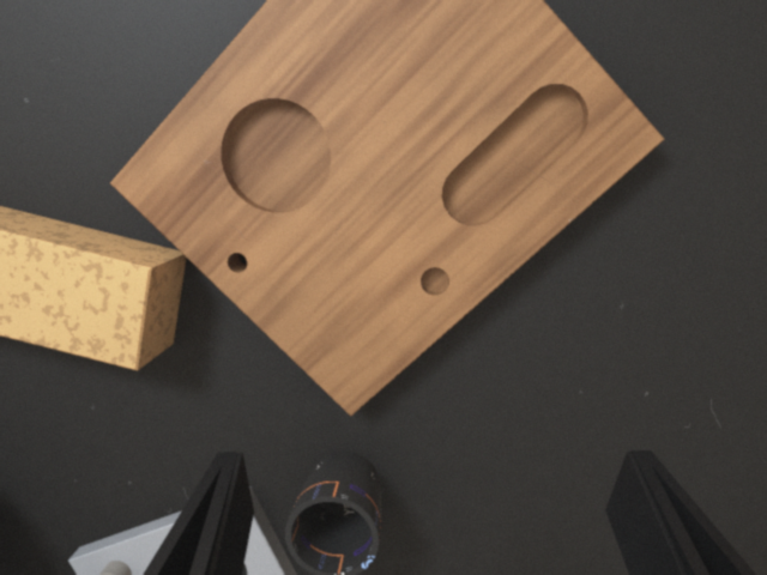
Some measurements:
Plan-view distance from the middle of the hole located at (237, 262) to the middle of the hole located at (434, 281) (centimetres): 7.7 cm
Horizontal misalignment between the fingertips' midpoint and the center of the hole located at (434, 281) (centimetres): 0.7 cm
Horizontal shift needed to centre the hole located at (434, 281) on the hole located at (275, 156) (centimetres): 7.6 cm
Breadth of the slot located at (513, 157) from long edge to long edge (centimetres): 2.4 cm
